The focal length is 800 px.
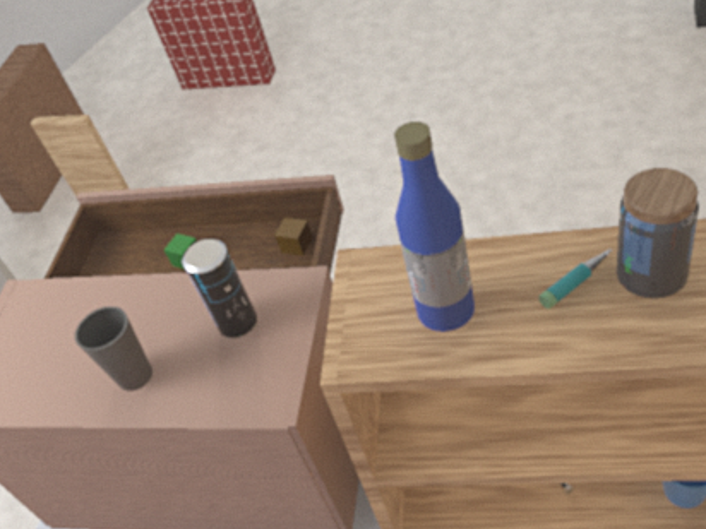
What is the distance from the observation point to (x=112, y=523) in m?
1.190

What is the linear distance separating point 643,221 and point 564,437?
319 mm

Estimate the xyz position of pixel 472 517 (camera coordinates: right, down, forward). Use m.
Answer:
(0.164, 0.349, 1.095)

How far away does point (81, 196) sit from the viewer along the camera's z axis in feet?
4.335

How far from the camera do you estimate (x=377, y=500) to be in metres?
0.978

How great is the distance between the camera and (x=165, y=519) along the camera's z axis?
1153 millimetres

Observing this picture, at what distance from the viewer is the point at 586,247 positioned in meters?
0.847

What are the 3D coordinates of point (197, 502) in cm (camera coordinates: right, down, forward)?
(-21.3, 32.7, 109.3)

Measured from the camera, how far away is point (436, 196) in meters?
0.696

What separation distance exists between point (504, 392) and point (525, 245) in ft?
0.699

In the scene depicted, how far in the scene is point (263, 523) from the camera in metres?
1.117

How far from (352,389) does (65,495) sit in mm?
567

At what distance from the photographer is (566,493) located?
1.086 m

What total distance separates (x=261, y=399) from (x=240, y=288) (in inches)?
5.39

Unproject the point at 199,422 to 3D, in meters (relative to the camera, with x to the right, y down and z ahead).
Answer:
(-0.181, 0.186, 0.940)

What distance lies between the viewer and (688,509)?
3.424 feet
